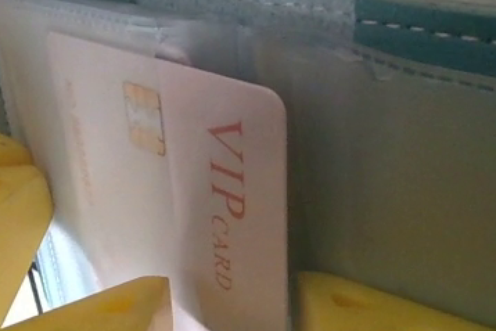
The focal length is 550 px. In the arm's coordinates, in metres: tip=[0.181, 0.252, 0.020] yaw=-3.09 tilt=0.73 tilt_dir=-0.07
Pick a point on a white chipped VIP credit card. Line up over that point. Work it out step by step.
White chipped VIP credit card: pixel (191, 177)
Going straight down, the gripper lands at: (232, 301)
Error right in the picture ≈ -0.006 m
Error up in the picture ≈ 0.023 m
Picture right, in the arm's axes = (cos(yaw), sin(yaw)) = (cos(-3.09), sin(-3.09)) = (-0.999, -0.052)
Picture up, in the arm's axes = (-sin(yaw), cos(yaw)) = (0.052, -0.999)
Move = error right × picture right + error up × picture up = -0.006 × (-0.999, -0.052) + 0.023 × (0.052, -0.999) = (0.007, -0.023) m
Goal = tip + move = (0.181, 0.252) + (0.007, -0.023) = (0.188, 0.229) m
Distance to move = √(0.007² + (-0.023)²) = 0.024 m
Already lined up (within 0.02 m)? 0.024 ≥ 0.02, so no
